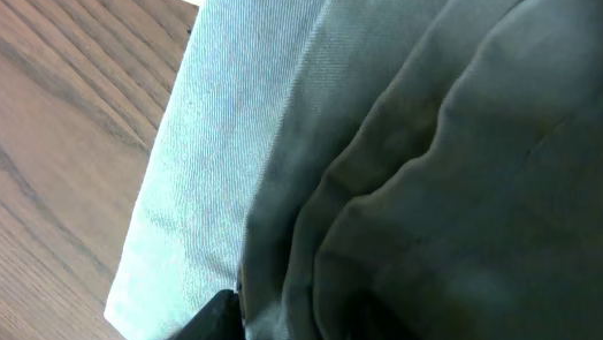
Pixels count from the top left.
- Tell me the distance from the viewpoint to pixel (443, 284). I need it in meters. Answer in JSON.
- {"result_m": 0.091}
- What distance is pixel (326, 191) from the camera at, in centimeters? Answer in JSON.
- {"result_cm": 9.1}
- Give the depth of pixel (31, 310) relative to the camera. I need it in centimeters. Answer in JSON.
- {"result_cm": 18.9}
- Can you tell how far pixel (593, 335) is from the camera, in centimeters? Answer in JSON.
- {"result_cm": 8.6}
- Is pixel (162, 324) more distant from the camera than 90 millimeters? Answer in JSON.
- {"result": true}
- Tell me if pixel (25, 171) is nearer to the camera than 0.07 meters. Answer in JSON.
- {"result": false}
